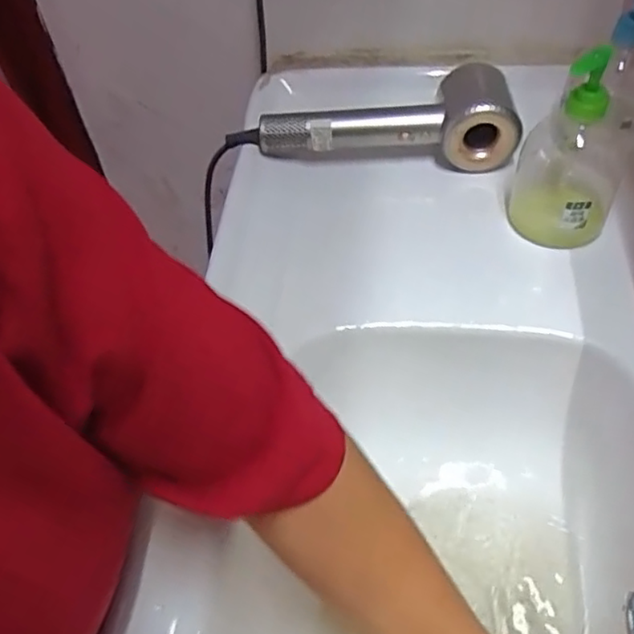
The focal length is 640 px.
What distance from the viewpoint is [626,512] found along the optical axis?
1.683 ft

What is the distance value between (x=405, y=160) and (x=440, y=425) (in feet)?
0.92

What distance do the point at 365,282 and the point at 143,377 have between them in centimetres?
47.5

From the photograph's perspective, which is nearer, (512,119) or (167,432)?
(167,432)

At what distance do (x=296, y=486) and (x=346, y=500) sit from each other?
0.04 metres

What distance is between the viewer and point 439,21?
0.70 m

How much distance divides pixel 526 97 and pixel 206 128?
39.0 cm

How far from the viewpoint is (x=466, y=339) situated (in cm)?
54.8

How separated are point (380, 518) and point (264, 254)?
17.63 inches

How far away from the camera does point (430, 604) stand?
34.6cm

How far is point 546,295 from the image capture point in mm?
622

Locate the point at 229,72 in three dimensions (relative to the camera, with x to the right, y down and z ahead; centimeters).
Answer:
(-10.4, -29.3, 77.0)

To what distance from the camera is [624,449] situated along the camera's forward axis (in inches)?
20.23

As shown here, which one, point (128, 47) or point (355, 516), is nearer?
point (355, 516)

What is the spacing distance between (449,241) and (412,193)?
6.5 centimetres

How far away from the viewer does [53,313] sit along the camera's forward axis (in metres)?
0.23

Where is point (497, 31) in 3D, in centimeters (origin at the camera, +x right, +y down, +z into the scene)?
(19.5, -30.9, 69.7)

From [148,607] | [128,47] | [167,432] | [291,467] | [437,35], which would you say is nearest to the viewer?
[167,432]

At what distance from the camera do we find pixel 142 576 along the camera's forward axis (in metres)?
0.39

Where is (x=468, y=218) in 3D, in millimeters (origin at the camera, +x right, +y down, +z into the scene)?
(156, -101, 663)

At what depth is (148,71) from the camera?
0.81 metres

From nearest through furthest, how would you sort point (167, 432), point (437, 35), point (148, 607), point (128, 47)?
point (167, 432) < point (148, 607) < point (437, 35) < point (128, 47)

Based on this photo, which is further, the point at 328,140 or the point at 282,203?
the point at 282,203
